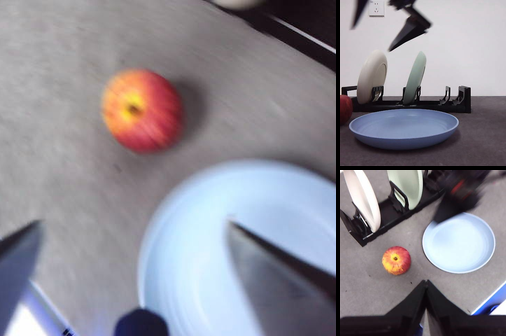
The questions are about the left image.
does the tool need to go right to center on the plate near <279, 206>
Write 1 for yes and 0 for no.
1
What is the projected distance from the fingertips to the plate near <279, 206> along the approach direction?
4.9in
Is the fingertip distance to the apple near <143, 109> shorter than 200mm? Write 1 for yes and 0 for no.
1
